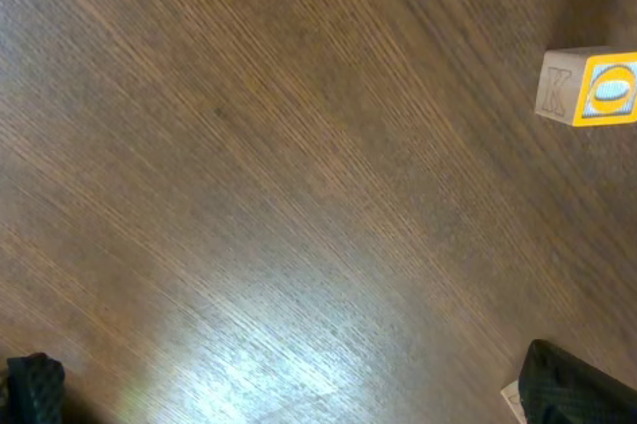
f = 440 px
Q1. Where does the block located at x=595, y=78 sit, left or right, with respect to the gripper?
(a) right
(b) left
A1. a

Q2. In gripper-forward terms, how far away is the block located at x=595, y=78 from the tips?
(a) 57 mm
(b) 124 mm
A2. b

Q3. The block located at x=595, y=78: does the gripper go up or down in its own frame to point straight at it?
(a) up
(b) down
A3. a

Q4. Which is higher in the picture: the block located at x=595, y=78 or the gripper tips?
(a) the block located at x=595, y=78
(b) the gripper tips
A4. a

